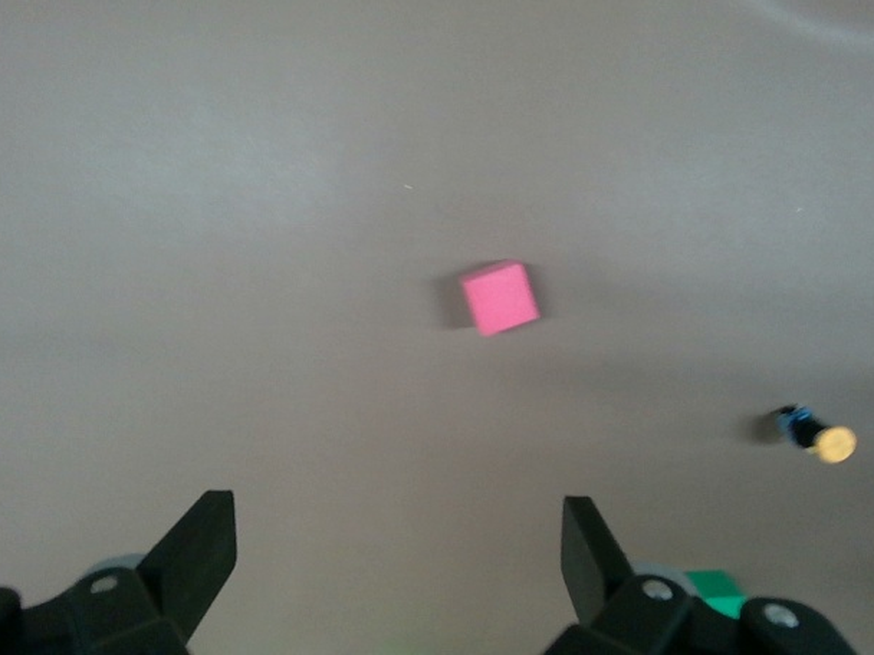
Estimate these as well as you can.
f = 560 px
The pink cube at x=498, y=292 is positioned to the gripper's right.
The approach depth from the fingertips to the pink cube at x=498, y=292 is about 401 millimeters.
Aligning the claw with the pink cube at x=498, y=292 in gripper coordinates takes 73 millimeters right and 51 millimeters up.
